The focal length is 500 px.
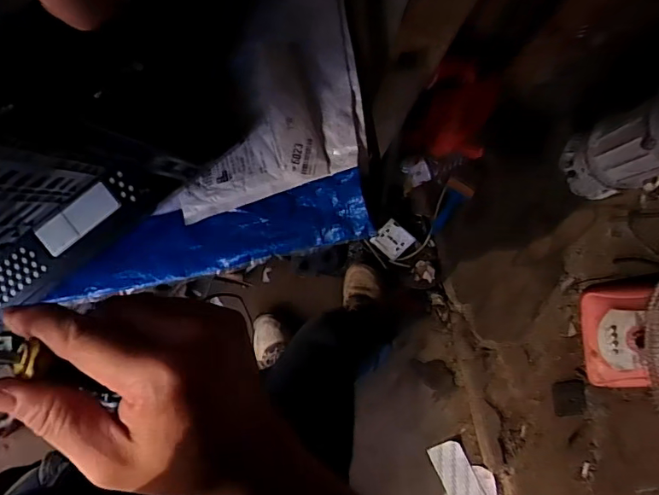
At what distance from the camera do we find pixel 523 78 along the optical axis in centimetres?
122.6

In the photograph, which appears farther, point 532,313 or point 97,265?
point 532,313

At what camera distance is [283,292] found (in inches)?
51.90

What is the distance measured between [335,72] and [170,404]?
363mm

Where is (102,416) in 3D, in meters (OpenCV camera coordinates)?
(-0.101, 0.075, 0.223)

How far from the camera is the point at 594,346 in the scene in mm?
1199

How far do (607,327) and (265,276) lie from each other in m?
0.863

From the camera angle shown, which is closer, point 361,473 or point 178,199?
point 178,199

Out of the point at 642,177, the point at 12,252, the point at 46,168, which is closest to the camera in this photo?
the point at 46,168

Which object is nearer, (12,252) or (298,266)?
(12,252)

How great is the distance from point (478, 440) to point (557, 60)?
92.6cm

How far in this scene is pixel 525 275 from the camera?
4.167ft

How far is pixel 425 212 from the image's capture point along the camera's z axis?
1.274 meters

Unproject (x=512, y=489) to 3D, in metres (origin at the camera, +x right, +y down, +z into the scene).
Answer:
(0.443, 0.585, 1.212)

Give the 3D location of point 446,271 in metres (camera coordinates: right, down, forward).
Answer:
(0.300, 0.063, 1.292)

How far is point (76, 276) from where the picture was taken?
1.596 ft

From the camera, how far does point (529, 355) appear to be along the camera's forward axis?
122.0 cm

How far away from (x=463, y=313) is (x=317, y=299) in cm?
37.7

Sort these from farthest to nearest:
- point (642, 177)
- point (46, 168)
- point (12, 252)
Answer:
point (642, 177), point (12, 252), point (46, 168)

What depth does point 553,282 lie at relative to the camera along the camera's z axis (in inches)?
49.21

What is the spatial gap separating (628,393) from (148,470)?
1.164 meters

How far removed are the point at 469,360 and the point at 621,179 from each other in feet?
1.899

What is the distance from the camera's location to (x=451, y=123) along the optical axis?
113.4 centimetres
